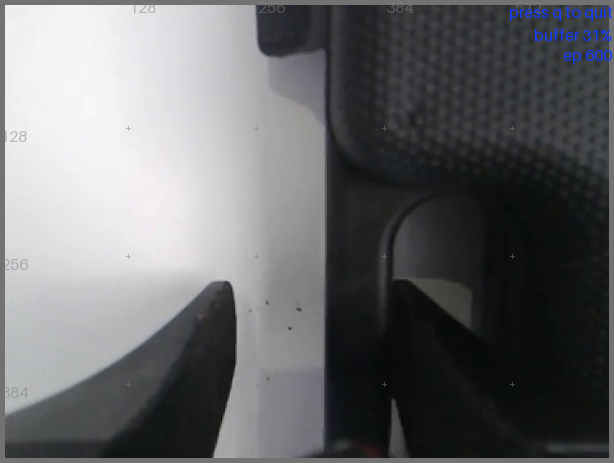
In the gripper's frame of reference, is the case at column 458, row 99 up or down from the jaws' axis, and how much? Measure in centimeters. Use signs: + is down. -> -6
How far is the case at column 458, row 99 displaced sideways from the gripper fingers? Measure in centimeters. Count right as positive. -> +2
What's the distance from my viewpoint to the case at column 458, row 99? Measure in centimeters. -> 7
